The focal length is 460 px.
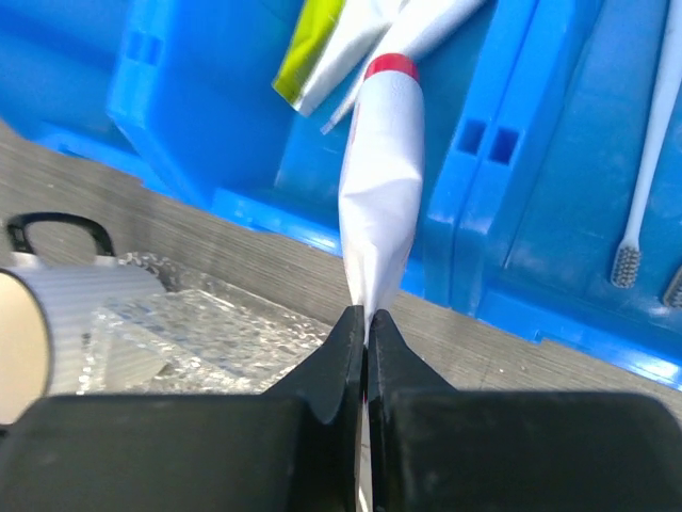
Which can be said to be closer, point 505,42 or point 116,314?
point 505,42

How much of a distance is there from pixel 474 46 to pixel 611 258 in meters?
0.136

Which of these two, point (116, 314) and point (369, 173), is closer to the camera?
point (369, 173)

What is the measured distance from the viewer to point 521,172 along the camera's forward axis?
165 mm

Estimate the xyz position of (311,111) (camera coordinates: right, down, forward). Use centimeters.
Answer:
(-1.7, -8.8, 28.4)

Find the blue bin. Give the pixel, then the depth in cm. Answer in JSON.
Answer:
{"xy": [567, 213], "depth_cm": 23.4}

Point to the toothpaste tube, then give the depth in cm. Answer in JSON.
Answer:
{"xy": [384, 160], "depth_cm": 16.4}

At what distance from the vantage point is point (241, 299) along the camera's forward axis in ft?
1.041

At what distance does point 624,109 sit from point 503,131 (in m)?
0.124

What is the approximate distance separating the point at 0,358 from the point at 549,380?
30.1 centimetres

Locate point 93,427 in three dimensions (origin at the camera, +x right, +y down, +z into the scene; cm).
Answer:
(-1.7, 1.2, 3.3)

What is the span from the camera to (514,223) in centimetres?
21.6

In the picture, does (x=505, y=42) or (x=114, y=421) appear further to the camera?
(x=505, y=42)

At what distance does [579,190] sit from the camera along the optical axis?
0.231 m

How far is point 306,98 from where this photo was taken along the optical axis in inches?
10.53

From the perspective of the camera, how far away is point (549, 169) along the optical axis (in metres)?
0.237

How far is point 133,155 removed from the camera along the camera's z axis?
28.6 centimetres

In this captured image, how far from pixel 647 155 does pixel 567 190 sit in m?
0.039

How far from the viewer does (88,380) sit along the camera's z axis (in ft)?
0.839
